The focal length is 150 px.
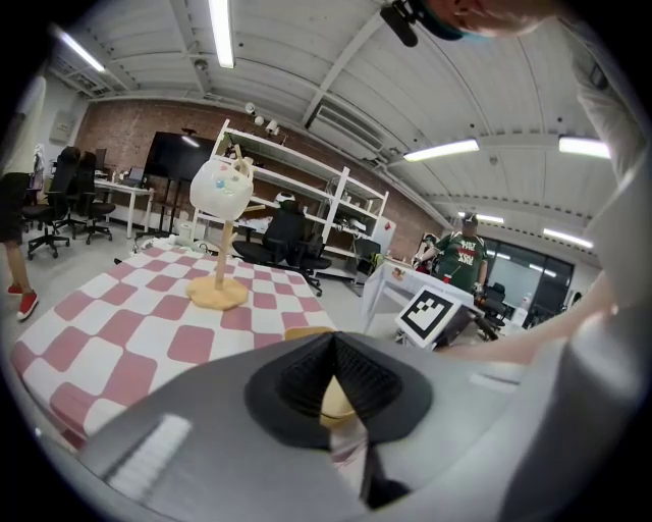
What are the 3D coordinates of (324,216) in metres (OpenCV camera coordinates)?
(-0.078, -0.831, 2.879)

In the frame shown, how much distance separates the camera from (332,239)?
3.050 m

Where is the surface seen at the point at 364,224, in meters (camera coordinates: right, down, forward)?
(0.716, -0.706, 2.997)

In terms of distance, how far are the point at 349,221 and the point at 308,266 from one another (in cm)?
140.4

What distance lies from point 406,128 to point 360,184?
3.905 ft

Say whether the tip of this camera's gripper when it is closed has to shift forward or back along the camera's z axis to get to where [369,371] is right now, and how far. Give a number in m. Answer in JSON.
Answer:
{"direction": "back", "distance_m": 0.034}

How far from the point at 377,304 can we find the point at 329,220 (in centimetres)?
156.3

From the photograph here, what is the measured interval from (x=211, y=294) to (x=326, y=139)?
3.135 metres

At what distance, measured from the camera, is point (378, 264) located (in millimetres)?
2471

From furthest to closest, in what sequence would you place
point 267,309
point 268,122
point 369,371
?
point 268,122 → point 267,309 → point 369,371

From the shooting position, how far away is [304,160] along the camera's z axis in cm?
209.3

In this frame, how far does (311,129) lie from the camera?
223.3 cm

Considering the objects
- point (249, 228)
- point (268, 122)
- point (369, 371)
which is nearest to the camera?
point (369, 371)

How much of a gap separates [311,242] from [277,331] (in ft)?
5.749

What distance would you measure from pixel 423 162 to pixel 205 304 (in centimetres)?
368.4

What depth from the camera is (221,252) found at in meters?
0.316

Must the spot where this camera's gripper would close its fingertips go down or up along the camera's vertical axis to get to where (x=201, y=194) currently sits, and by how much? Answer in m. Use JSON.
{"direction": "up", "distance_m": 0.163}

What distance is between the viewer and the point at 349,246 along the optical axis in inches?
127.55

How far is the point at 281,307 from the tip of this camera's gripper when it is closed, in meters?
0.323

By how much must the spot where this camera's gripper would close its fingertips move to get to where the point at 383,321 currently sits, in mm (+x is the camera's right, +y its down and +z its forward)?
(713, 758, 1763)

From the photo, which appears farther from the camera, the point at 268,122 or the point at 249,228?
the point at 268,122

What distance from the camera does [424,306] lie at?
172 mm

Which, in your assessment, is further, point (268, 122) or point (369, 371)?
point (268, 122)

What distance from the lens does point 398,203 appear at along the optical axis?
3.650m

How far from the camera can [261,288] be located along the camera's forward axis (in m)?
0.456

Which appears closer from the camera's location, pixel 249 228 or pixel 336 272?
pixel 249 228

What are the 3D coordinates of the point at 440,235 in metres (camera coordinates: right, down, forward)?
(3.982, -0.888, 4.726)
